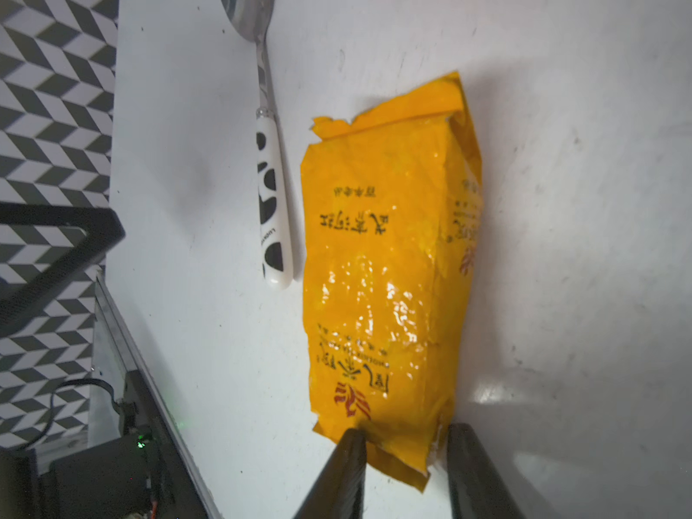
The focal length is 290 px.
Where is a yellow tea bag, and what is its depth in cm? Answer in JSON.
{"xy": [392, 168], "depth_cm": 7.9}
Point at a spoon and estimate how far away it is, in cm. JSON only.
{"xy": [273, 240], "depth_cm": 13.6}
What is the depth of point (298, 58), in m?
0.138
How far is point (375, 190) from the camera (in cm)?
8.2
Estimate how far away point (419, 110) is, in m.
0.079
